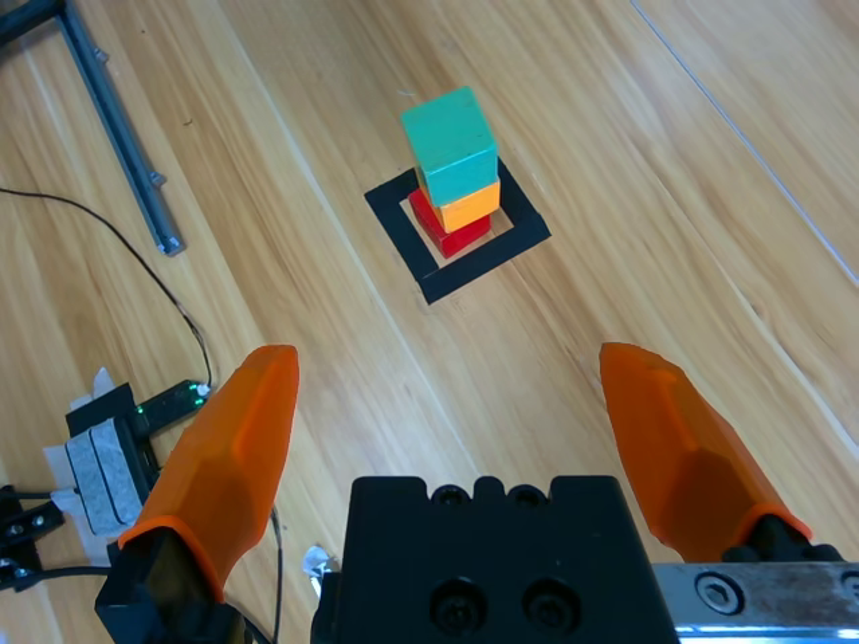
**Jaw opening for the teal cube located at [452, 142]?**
4.0 cm.

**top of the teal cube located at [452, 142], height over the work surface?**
12.2 cm.

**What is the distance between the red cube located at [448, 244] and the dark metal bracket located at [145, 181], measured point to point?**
24.8 cm.

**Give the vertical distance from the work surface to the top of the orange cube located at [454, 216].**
8.2 cm.

